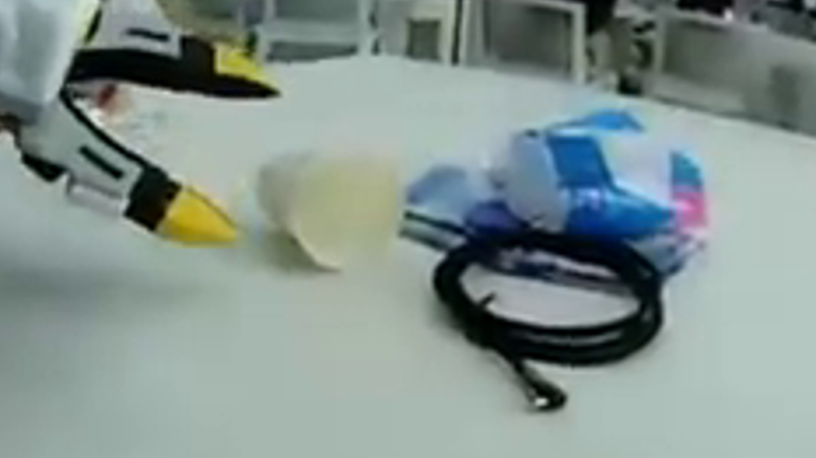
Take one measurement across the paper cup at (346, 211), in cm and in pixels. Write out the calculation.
Real span ~ 8.5 cm
Edge pixels: (264, 211), (400, 211)
Apparent span = 400 - 264 = 136 px
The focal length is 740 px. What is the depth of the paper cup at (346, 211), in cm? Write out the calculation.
Depth = focal length * real span / apparent span = 740 * 8.5 / 136 = 46.2 cm
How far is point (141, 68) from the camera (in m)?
0.388
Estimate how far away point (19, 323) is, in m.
0.346
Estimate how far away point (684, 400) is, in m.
0.329
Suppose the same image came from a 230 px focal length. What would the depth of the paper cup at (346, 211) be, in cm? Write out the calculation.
Depth = focal length * real span / apparent span = 230 * 8.5 / 136 = 14.4 cm
